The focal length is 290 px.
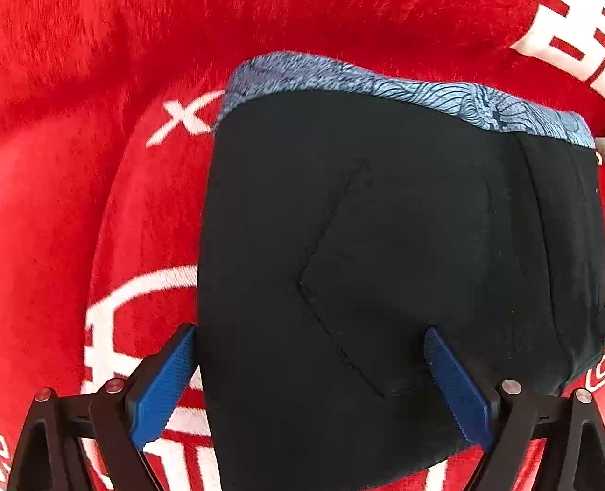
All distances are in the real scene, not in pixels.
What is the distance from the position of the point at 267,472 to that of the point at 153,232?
17.0cm

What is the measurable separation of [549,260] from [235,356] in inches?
6.28

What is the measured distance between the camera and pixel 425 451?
8.7 cm

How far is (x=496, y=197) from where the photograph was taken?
12.1 centimetres

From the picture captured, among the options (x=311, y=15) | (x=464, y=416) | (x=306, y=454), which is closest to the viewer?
(x=464, y=416)

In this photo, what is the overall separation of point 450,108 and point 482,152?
0.03 metres

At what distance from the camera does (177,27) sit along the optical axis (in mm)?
167

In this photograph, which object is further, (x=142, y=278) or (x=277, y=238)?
(x=142, y=278)

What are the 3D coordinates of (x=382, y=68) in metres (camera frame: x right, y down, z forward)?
(0.075, -0.169, 0.230)

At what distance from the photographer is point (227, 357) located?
0.328ft

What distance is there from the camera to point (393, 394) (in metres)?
0.10

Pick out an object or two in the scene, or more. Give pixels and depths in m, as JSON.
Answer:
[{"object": "pants", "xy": [380, 277], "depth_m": 0.107}]

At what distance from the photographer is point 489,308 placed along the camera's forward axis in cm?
10.7

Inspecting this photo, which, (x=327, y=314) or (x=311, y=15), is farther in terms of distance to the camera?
(x=311, y=15)

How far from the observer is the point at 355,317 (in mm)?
103

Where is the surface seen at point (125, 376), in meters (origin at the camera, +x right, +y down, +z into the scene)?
(-0.126, 0.093, 0.160)

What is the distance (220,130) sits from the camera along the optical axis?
0.12 meters

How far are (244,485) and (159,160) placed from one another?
22.9 cm
